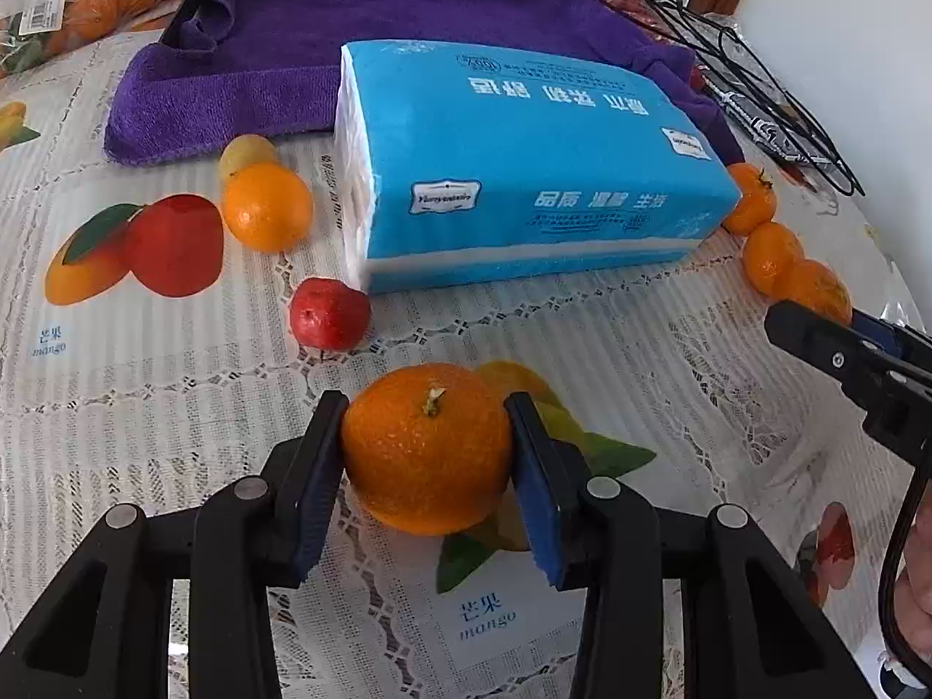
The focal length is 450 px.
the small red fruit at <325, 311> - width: 24 mm.
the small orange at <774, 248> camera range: 184 mm.
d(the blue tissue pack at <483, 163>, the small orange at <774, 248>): 183 mm.
